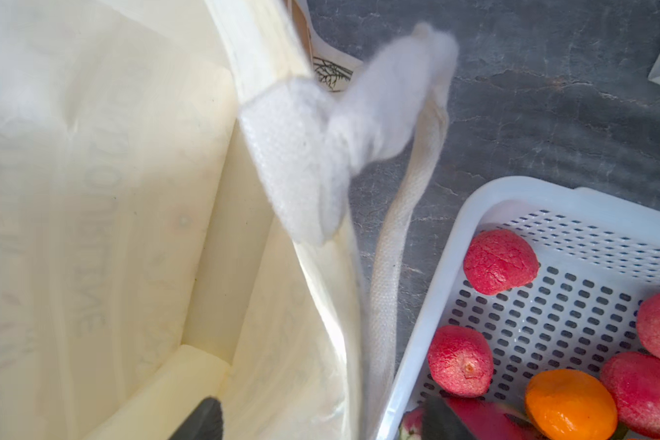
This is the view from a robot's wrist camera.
If the photo were flipped horizontally, which side would the orange located at (570, 405) be on, right or left? Answer: left
To place a caption next to the red apple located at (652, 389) inside the gap between the red apple and the gripper, should it sit to the left or right of the red apple? Answer: left
